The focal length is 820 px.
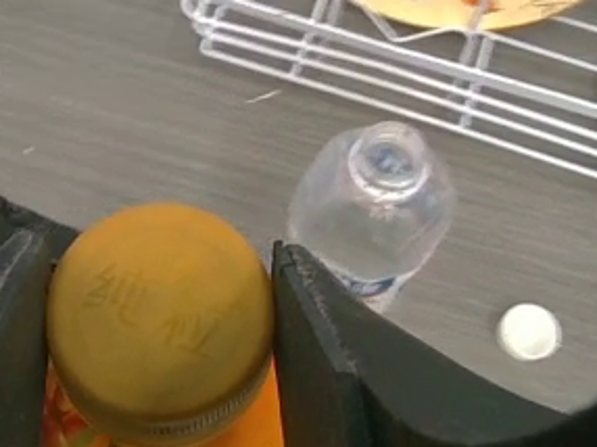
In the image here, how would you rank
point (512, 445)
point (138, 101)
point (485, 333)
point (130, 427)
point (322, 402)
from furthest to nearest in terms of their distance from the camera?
1. point (138, 101)
2. point (485, 333)
3. point (130, 427)
4. point (322, 402)
5. point (512, 445)

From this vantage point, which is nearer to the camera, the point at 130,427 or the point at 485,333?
the point at 130,427

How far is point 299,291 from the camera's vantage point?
0.123m

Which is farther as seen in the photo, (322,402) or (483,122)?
(483,122)

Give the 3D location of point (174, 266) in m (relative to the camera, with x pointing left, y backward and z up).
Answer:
(0.021, -0.134, -0.007)

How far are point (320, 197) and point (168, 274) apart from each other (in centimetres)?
22.4

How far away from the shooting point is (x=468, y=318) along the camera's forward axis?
19.81 inches

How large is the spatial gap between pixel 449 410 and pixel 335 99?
1.558ft

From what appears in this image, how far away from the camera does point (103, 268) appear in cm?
13.3

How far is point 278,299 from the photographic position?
0.135 metres

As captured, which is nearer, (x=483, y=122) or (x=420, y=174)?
(x=420, y=174)

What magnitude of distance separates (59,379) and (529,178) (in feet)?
1.471

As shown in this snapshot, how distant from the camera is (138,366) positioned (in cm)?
12.7

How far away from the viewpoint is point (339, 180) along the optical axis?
1.119 feet

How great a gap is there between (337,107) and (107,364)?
430mm

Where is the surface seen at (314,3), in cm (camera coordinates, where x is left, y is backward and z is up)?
(-1.0, -55.8, 15.1)

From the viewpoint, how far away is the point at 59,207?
505 millimetres

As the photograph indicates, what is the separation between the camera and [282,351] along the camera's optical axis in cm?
13.5

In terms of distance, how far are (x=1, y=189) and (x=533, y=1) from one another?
1.161ft

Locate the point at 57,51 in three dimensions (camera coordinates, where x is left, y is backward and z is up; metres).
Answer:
(0.166, -0.542, 0.119)

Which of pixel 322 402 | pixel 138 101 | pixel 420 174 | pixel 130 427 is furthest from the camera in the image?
pixel 138 101

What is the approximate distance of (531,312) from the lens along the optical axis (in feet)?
1.630
